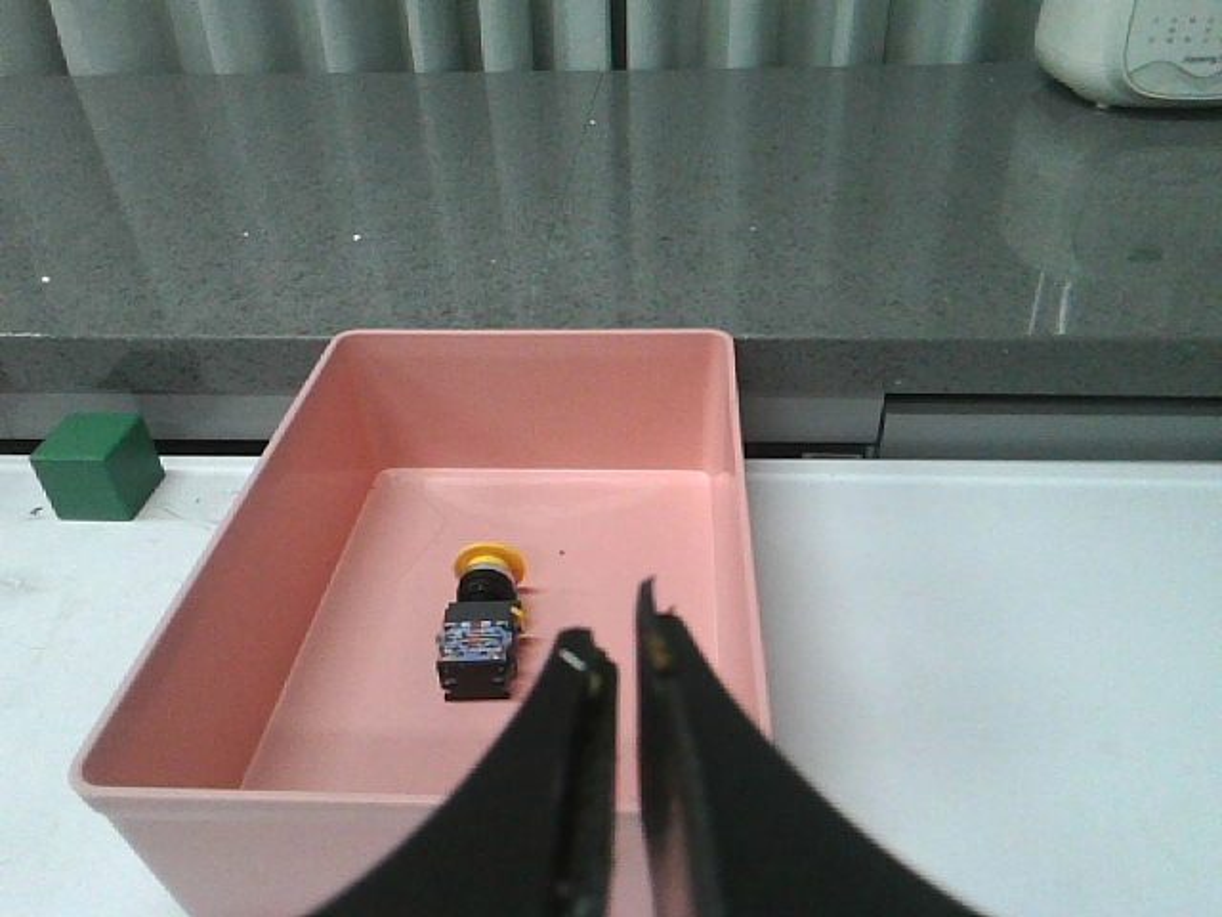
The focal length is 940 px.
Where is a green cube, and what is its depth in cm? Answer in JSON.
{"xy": [100, 469], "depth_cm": 56.9}
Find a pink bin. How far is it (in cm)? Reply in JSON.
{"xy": [277, 740], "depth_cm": 44.7}
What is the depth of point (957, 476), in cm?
60.2
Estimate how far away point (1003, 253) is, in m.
0.658
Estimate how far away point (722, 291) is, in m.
0.623
